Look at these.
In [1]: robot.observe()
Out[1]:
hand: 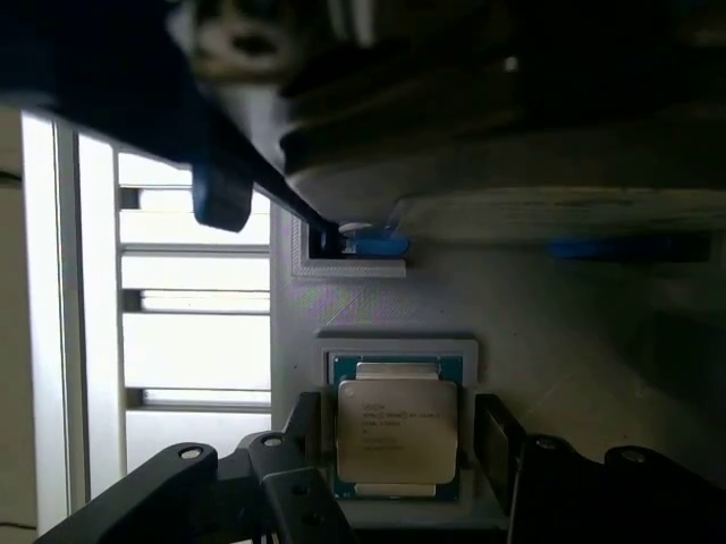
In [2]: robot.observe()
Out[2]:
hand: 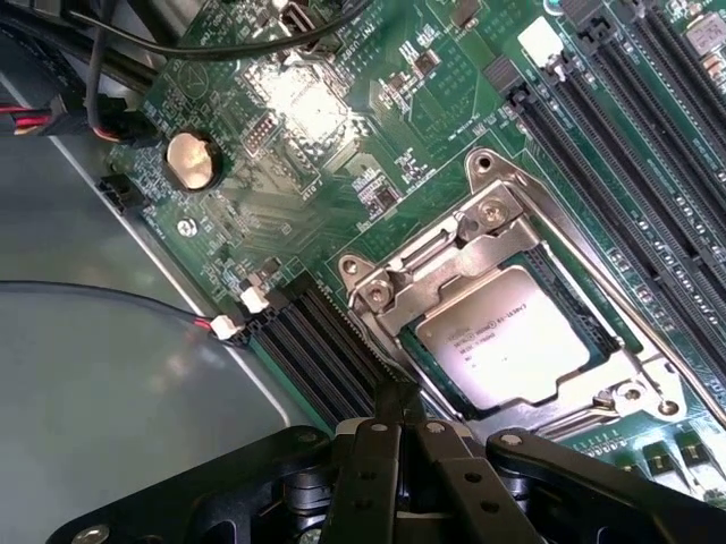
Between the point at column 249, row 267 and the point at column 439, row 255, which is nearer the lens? The point at column 439, row 255
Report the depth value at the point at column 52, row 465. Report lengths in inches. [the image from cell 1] 6.9 inches
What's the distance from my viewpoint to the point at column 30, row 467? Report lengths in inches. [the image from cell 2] 4.6 inches
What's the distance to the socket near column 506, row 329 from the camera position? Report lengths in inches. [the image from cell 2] 5.4 inches
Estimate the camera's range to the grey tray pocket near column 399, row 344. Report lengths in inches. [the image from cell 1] 6.1 inches
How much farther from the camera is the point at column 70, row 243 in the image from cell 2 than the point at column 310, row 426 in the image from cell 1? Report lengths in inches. 1.4 inches
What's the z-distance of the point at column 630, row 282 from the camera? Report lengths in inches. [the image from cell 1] 6.4 inches
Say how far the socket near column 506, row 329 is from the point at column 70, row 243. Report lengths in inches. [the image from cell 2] 6.1 inches
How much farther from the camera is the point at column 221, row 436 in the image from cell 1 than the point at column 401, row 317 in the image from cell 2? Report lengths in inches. 1.0 inches
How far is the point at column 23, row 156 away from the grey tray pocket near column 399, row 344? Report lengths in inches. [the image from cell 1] 6.2 inches
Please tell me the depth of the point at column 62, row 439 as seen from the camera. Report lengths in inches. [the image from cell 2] 4.9 inches
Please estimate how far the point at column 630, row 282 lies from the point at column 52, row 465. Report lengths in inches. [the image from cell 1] 9.2 inches
